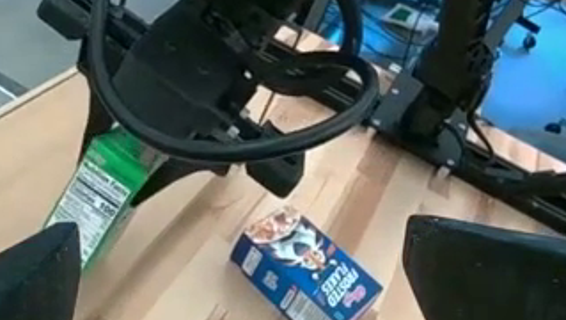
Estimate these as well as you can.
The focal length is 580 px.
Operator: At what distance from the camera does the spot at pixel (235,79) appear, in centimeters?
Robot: 31.2
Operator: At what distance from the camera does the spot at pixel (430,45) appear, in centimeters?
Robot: 72.9
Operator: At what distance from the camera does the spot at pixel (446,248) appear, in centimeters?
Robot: 9.6
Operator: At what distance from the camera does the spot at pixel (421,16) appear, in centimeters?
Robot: 294.9
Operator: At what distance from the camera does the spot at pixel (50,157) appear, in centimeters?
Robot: 51.9
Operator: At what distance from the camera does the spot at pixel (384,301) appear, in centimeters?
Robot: 59.8
